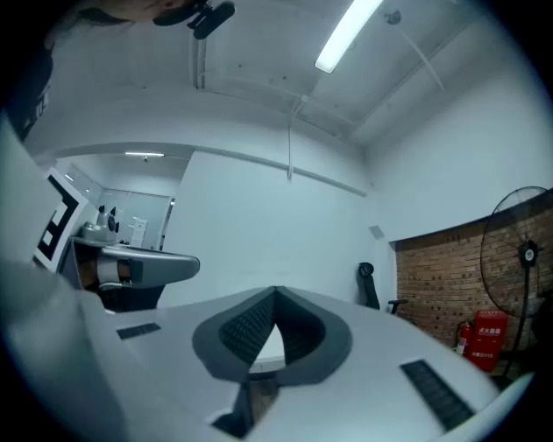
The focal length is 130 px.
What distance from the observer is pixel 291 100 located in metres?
1.52

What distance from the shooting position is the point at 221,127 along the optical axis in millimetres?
1228

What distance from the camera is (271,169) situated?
1.34 meters

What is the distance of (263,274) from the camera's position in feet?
3.40

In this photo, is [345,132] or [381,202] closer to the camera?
[381,202]

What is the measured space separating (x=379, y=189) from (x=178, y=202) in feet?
8.20

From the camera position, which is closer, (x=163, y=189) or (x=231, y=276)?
(x=231, y=276)

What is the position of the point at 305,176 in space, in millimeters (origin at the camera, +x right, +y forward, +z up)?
(336, 1473, 521)

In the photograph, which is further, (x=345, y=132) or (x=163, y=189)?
(x=163, y=189)

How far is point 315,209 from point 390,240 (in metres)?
1.15

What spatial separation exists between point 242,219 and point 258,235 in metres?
0.20

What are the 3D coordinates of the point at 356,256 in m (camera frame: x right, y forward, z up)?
(0.948, 1.402, -0.418)

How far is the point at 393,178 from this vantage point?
1.45 metres

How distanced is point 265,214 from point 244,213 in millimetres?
196

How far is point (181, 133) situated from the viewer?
1062 millimetres

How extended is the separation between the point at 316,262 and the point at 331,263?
7.46 inches

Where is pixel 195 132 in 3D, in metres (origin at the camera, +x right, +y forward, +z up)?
(-0.850, 1.115, 0.930)

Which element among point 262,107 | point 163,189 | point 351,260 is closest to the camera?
point 351,260

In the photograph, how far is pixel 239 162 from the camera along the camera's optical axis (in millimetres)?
1250

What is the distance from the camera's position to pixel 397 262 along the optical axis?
137.8 cm

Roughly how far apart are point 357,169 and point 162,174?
389.6 centimetres

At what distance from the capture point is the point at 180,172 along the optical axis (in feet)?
8.30

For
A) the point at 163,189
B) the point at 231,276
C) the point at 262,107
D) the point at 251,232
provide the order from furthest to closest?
the point at 163,189 > the point at 262,107 > the point at 251,232 > the point at 231,276
